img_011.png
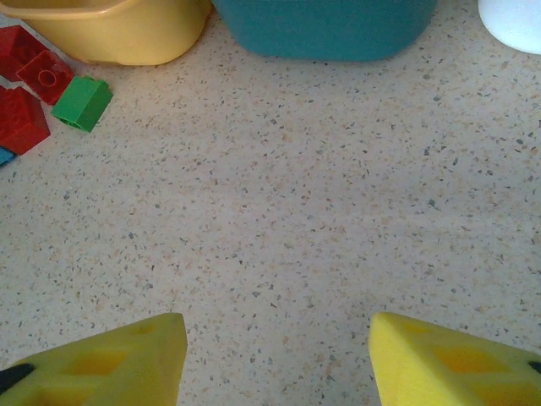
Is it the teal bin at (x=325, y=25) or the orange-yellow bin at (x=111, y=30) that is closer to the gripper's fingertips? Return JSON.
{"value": "teal bin"}
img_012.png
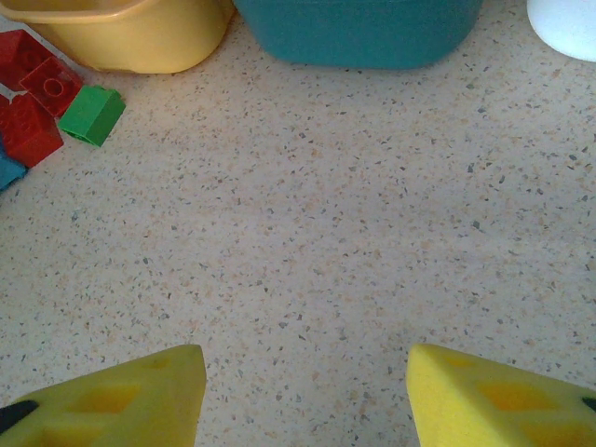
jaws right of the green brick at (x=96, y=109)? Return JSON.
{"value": true}
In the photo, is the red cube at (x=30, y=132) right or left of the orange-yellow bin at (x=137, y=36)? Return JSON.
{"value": "left"}
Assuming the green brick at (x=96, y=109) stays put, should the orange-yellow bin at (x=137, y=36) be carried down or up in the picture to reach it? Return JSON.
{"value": "down"}
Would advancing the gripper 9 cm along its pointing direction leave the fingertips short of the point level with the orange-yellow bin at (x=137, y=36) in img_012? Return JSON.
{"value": true}
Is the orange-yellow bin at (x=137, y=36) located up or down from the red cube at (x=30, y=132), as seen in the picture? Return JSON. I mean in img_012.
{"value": "up"}
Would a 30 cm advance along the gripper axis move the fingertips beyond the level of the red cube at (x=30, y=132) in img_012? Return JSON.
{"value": true}
